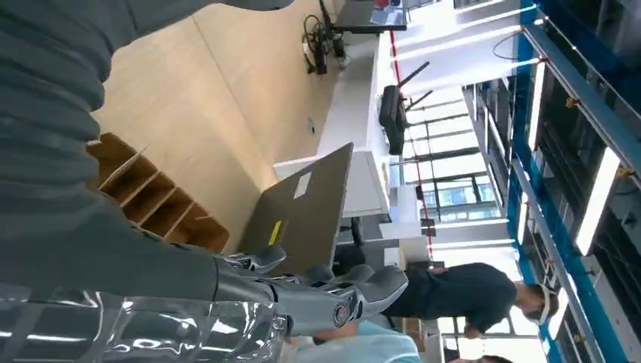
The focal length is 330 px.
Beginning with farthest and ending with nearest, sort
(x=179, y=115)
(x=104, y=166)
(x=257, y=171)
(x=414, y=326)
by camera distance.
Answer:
(x=414, y=326) > (x=257, y=171) > (x=179, y=115) > (x=104, y=166)

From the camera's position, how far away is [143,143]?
1.487 ft

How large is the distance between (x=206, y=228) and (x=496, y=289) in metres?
2.164

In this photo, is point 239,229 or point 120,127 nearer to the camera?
point 120,127

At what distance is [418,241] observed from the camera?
2967 millimetres

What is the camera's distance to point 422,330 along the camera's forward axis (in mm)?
2562

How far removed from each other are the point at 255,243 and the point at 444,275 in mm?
2023

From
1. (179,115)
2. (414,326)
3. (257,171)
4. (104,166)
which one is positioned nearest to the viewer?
(104,166)

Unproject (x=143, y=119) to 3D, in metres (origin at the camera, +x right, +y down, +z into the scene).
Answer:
(-0.249, -0.091, 0.457)

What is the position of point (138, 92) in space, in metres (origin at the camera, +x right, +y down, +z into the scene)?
(-0.254, -0.127, 0.453)

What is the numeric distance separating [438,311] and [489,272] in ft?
1.383

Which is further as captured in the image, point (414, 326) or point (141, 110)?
point (414, 326)

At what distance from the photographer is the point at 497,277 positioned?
2.103m

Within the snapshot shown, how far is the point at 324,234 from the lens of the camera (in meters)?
0.469

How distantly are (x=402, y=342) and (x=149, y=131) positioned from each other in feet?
2.773

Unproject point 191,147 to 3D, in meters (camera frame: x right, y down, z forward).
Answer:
(-0.215, -0.061, 0.543)

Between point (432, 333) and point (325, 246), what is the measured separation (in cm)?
257.7

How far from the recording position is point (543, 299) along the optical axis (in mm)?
2044

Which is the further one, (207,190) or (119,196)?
(207,190)

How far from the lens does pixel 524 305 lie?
2.087 m

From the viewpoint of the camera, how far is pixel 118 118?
419mm

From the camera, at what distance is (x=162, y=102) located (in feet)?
1.615

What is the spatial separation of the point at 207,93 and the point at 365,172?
1.255ft
